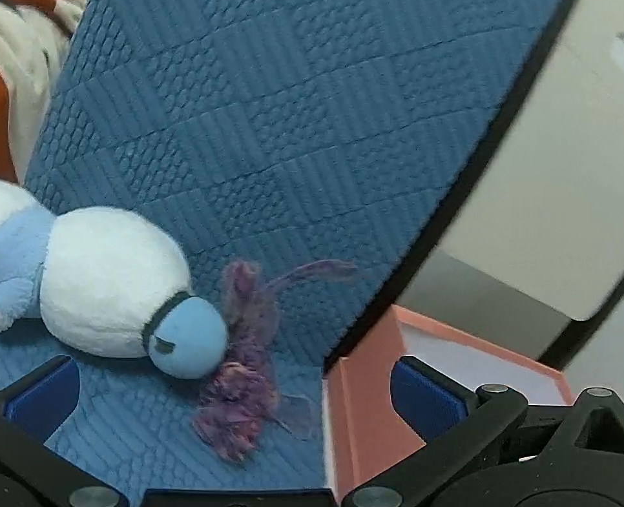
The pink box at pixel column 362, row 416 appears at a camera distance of 47.0 cm.
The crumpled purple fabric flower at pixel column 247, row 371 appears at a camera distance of 39.8 cm.
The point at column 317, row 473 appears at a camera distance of 44.2 cm.
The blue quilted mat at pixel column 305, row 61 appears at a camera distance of 37.8 cm.
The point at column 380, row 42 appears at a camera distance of 38.0 cm.
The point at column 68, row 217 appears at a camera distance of 35.3 cm.
